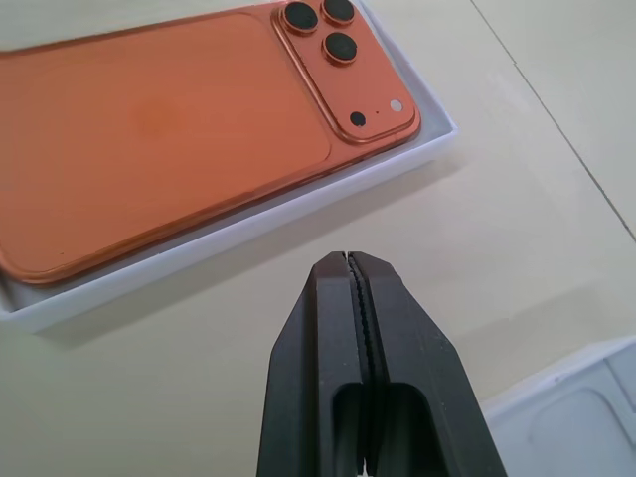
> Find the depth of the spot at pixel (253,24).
Maybe 17.9 centimeters.
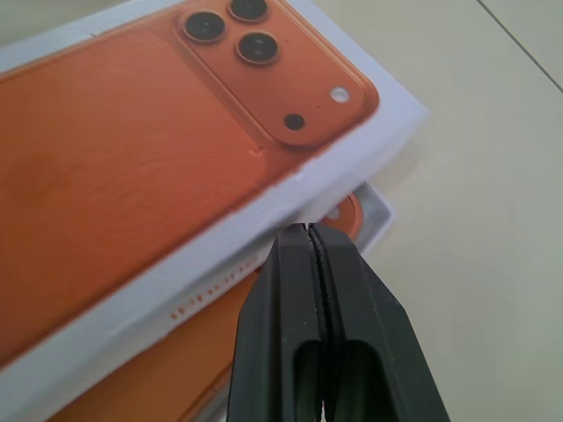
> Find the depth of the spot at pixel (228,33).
Maybe 12.1 centimeters.
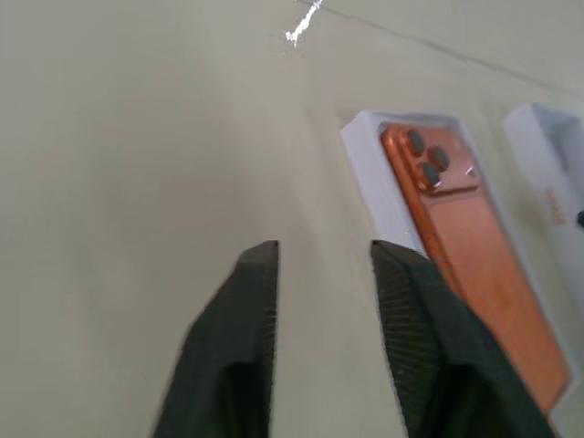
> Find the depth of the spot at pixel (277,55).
Maybe 20.8 centimeters.
